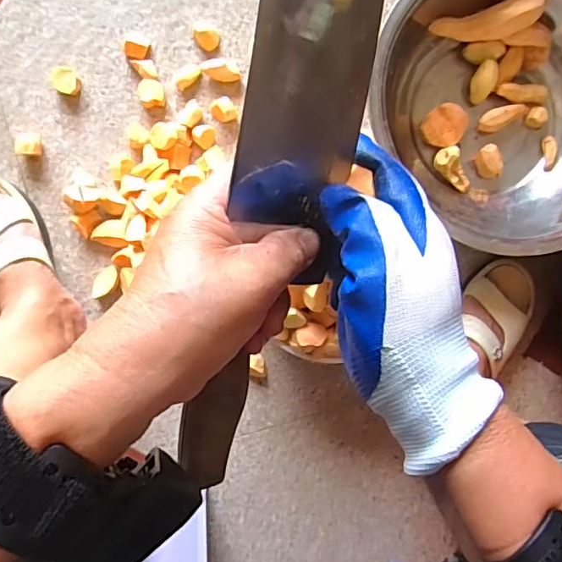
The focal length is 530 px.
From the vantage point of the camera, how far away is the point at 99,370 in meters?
0.201

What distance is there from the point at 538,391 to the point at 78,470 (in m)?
0.662

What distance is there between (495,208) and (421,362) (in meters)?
0.517

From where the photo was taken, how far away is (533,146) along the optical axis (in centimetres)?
68.7

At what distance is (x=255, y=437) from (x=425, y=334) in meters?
0.511

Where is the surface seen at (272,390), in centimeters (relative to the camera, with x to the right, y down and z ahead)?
(-1.0, 14.2, 69.6)

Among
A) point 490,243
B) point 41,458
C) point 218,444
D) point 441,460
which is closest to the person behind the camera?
point 41,458

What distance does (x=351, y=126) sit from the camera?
0.855ft

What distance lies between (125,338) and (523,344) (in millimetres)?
626

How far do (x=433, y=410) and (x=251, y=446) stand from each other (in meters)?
0.506

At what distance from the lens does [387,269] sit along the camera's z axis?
0.222m

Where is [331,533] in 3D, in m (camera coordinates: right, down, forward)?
(0.069, 0.338, 0.717)

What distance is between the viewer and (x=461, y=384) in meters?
0.228

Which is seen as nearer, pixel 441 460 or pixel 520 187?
pixel 441 460

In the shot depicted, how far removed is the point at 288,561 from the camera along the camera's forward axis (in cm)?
71.6

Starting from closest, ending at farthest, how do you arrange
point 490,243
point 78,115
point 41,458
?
point 41,458
point 490,243
point 78,115

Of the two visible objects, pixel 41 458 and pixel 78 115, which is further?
pixel 78 115

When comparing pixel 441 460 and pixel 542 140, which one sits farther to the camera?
pixel 542 140

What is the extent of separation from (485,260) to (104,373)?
57.8cm

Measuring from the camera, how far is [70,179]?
2.160 ft

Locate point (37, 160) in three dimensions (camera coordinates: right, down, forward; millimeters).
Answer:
(-295, -147, 664)

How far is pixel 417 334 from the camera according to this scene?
222 mm

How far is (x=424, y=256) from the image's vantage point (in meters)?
0.233
